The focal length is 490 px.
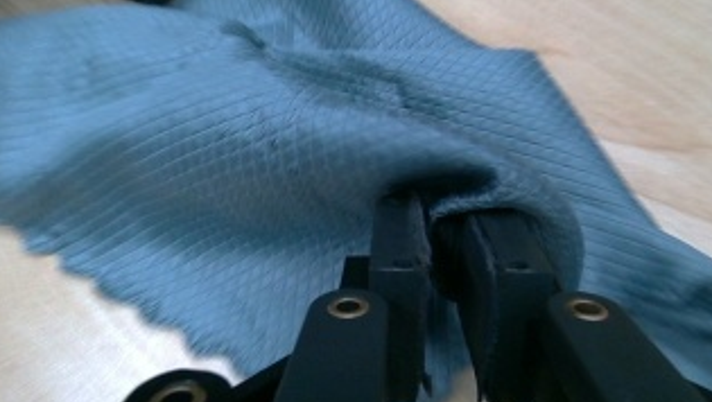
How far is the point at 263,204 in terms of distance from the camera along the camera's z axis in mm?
107

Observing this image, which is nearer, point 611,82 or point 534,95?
point 534,95

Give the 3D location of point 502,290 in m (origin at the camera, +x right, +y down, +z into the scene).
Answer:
(0.023, 0.014, 0.074)

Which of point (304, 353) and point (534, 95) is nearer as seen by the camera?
point (304, 353)

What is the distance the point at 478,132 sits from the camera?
109 millimetres

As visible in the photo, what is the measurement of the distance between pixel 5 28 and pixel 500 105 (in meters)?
0.138

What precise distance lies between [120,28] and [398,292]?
10.7cm

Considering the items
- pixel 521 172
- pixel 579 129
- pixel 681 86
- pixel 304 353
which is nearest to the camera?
pixel 304 353

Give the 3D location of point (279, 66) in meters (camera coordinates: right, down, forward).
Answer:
(-0.018, -0.033, 0.122)

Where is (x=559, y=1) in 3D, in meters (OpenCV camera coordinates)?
(0.066, -0.065, 0.156)

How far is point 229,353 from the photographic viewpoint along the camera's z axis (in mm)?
102

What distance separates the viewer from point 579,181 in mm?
106

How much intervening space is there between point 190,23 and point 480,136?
0.084 m

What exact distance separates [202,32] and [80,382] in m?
0.092

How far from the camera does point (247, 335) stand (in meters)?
0.103

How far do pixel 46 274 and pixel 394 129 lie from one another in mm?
99

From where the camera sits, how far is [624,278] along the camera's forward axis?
98 mm

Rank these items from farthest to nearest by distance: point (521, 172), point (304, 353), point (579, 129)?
point (579, 129) → point (521, 172) → point (304, 353)

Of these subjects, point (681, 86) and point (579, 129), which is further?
point (681, 86)

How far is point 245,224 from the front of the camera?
112 millimetres

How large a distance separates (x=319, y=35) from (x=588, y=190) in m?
0.087

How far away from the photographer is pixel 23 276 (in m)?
0.134

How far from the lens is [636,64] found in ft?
0.467
